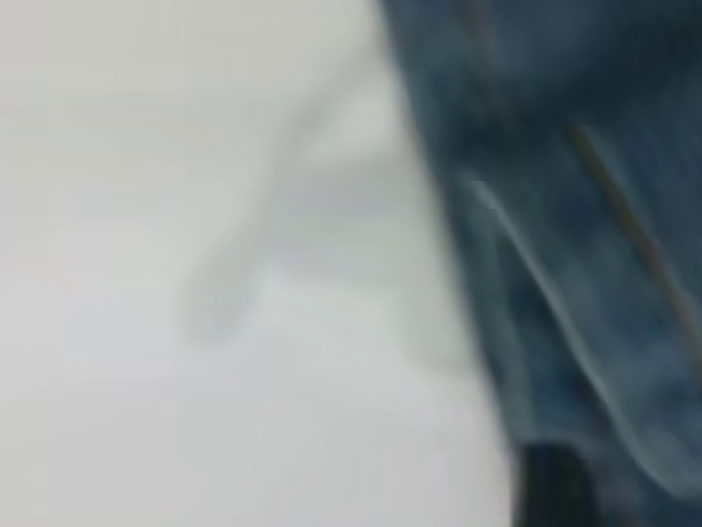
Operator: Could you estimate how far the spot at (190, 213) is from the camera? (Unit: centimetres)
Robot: 28
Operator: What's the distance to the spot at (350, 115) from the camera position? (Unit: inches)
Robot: 10
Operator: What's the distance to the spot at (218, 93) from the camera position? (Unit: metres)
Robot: 0.27
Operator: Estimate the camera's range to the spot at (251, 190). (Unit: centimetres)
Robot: 27
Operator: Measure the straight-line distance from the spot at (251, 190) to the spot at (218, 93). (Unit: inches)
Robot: 1
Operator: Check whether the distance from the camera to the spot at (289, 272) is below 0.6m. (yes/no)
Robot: yes
